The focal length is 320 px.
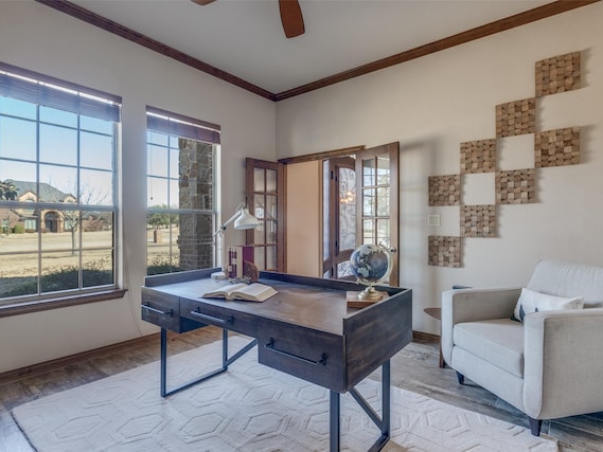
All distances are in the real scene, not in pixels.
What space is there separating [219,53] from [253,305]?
2.95 m

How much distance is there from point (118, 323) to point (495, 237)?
3597mm

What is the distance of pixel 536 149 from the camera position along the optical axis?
2.67 metres

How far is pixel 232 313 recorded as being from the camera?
1.61 m

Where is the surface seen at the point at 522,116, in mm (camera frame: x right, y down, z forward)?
(1925, -948, 2735)

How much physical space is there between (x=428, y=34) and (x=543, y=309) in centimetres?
261

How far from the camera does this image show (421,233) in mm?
3328

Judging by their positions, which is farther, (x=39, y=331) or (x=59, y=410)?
(x=39, y=331)

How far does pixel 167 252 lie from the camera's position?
3.53 metres

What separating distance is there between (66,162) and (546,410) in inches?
153

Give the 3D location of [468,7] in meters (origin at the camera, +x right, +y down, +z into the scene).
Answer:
(1.41, -1.83, 2.66)

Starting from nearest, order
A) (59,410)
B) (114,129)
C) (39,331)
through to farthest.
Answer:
(59,410) < (39,331) < (114,129)

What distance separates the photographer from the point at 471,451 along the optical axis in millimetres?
1648

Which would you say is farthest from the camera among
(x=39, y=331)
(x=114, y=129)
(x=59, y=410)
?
(x=114, y=129)

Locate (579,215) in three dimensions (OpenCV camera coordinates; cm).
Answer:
(223, -9, 251)

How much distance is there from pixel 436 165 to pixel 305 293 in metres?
2.12

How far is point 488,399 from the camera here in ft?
7.01

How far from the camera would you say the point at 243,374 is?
2586 mm

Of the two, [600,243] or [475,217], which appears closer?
[600,243]

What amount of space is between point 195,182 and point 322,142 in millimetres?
1639

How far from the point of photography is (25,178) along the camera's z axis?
8.76ft

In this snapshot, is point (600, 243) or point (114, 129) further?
point (114, 129)

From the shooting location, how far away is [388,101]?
3562 mm
